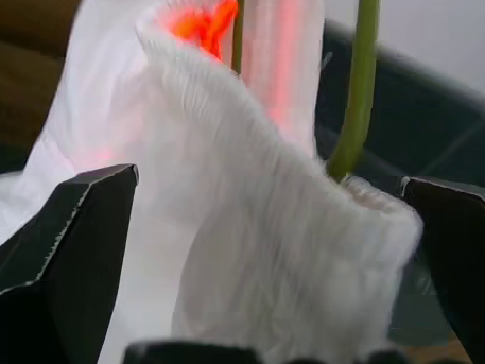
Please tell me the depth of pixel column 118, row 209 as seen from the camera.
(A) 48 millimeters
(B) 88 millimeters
B
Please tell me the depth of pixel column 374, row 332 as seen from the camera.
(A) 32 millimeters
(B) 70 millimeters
B
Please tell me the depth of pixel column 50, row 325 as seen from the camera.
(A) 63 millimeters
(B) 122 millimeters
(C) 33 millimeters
A
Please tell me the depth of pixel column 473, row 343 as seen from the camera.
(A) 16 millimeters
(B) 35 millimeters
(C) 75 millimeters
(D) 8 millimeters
C
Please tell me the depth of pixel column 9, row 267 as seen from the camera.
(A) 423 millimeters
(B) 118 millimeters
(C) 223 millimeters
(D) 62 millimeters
D
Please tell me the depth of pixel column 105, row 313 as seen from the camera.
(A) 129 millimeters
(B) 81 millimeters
B
